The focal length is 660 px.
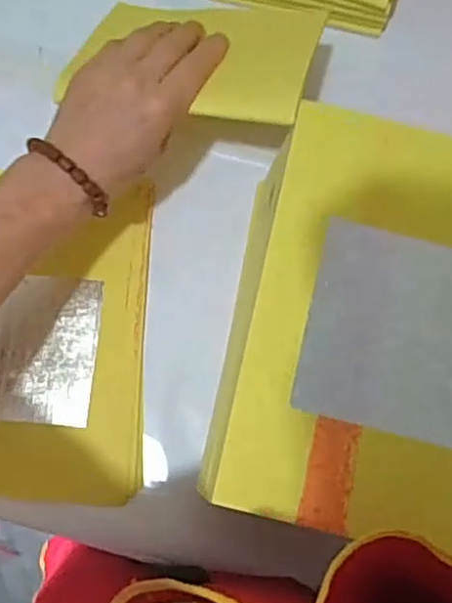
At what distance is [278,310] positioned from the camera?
1.148 feet

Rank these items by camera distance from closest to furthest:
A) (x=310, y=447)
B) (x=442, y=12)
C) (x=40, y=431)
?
(x=310, y=447) < (x=40, y=431) < (x=442, y=12)

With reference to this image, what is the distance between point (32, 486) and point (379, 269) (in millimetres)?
270

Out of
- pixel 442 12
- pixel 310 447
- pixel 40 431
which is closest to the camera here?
pixel 310 447

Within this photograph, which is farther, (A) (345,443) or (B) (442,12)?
(B) (442,12)

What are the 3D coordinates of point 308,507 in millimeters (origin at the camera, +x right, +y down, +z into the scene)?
(40, 100, 329)

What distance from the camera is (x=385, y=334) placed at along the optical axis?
354mm

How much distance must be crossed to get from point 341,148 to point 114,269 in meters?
0.195

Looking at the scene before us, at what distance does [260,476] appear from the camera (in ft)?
1.086

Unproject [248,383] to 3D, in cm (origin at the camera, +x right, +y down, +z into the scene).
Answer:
(1.1, 4.2, 34.2)

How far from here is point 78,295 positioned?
47.6 centimetres

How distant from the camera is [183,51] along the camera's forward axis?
0.391m

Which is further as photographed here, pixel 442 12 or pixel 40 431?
pixel 442 12

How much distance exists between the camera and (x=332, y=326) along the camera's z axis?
1.164ft

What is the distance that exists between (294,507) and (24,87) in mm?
378

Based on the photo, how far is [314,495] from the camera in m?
0.331

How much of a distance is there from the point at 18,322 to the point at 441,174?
0.299 metres

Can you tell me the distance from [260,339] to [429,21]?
335mm

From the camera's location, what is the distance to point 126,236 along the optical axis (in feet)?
1.589

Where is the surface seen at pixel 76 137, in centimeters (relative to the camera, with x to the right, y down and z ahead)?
(-8.7, -9.5, 37.5)

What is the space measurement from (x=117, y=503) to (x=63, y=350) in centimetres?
11.1

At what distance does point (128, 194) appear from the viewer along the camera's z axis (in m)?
0.497

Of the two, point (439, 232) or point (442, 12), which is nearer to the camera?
point (439, 232)
